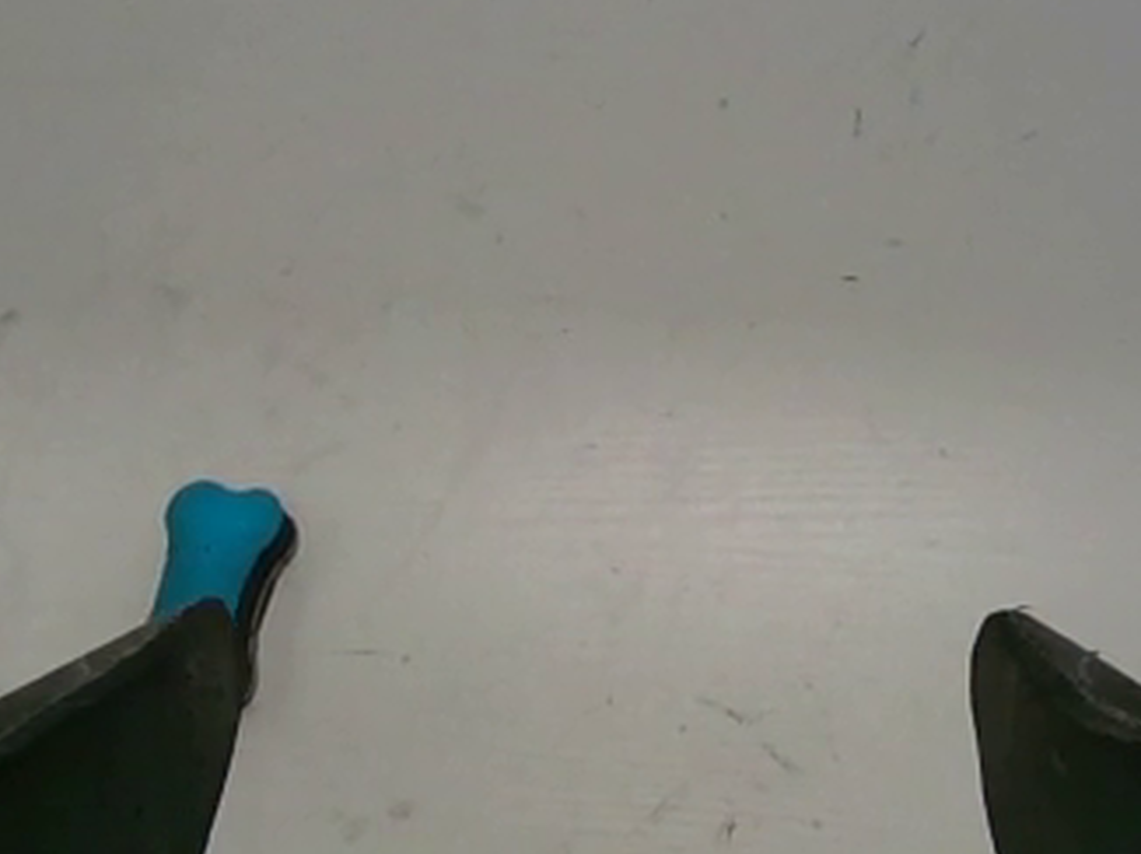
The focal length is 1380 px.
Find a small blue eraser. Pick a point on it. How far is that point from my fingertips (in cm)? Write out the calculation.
Where the fingertips would meet: at (600, 642), depth ≈ 14.9 cm
Small blue eraser: at (232, 537), depth ≈ 43.5 cm
Ahead = object depth − fingertip depth = 43.5 − 14.9 = 28.6 cm
Right of the fingertips ≈ -12.9 cm
Down from the fingertips ≈ -0.2 cm
Total distance = √(ahead² + right² + down²) = √(28.6² + (-12.9)² + (-0.2)²) = 31.4 cm
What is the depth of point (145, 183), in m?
0.52
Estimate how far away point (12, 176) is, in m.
0.52
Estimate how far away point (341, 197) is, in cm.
51.1
